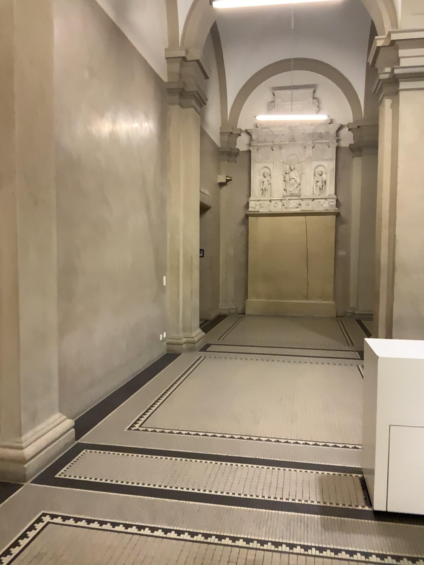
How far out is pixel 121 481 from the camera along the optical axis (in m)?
3.32

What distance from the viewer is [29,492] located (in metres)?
3.15

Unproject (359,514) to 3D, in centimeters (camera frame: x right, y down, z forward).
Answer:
(92, 147, 292)

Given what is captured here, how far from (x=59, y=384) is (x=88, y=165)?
2.14 meters

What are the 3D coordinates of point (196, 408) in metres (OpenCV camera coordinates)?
(-0.15, 1.35, 4.82)

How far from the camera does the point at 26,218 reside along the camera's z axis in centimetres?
337

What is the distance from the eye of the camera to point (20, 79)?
339 cm

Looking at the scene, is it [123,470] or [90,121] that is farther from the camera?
[90,121]

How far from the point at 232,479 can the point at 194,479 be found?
27 cm

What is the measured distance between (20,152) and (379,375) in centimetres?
284

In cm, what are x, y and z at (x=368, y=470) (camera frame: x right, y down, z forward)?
(116, 143, 348)

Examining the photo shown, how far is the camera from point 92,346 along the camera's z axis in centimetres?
488

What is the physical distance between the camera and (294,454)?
3.77 metres

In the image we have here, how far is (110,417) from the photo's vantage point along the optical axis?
4.59 m

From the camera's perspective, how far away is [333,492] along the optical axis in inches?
126

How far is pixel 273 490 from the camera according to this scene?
322cm

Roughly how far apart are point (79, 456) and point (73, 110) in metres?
3.10

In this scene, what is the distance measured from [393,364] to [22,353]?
2539 millimetres

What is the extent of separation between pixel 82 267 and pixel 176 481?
2.21 metres
